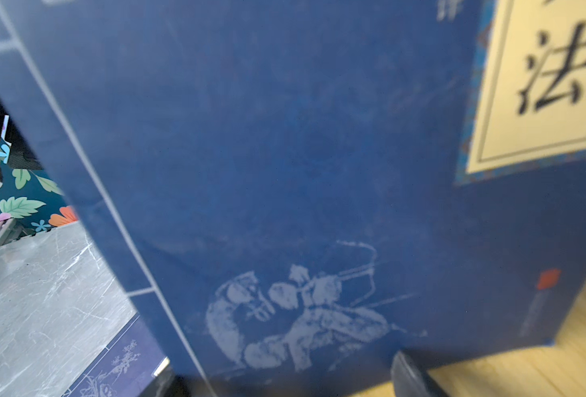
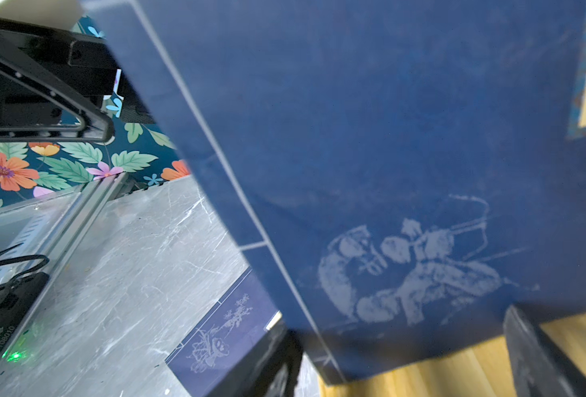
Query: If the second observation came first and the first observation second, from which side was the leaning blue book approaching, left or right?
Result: right
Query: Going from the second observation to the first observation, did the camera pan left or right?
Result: right
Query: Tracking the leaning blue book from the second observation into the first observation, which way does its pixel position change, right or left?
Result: left
